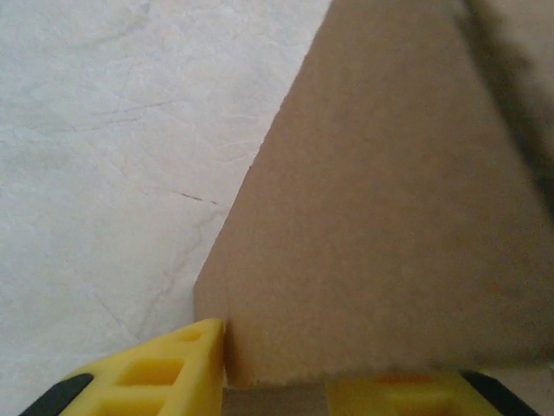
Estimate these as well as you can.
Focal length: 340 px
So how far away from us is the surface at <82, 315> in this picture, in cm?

Maybe 12.7cm.

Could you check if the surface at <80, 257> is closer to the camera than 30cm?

yes

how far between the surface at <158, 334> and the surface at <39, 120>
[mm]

roughly 113mm

